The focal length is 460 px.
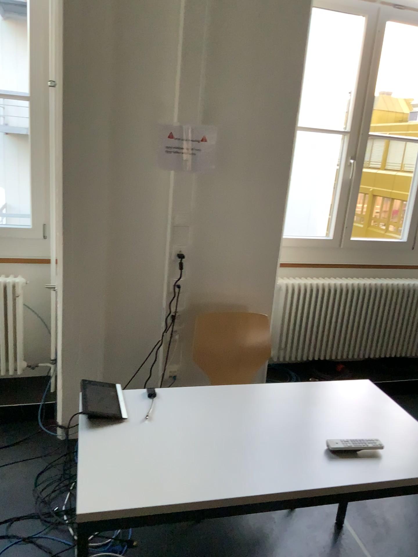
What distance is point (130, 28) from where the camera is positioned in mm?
2131

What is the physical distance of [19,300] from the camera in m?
2.73

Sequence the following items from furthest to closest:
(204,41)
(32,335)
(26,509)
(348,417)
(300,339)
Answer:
1. (300,339)
2. (32,335)
3. (204,41)
4. (26,509)
5. (348,417)

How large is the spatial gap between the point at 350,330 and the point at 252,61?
2.01 m

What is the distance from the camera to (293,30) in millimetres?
2320

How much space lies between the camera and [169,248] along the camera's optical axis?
244 cm

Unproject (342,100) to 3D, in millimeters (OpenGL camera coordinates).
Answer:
(894, 1153, -3098)

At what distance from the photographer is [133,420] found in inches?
60.3

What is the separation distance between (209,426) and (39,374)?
1.76m

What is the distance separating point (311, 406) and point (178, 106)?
1510 mm

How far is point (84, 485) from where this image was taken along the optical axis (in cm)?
123

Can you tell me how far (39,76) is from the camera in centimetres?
252

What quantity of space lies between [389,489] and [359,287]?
209 centimetres

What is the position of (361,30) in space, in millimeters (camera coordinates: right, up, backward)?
(991, 1566, -2996)

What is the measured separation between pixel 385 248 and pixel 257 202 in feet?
4.73

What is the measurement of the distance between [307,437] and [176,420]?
17.1 inches

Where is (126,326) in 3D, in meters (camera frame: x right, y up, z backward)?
(-0.45, -0.30, -2.53)

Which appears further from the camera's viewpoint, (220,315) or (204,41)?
(220,315)

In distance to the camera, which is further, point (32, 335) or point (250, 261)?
point (32, 335)

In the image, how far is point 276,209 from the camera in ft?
8.35

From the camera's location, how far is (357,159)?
3.18 m

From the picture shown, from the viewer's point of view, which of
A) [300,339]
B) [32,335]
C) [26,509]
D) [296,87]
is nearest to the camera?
[26,509]
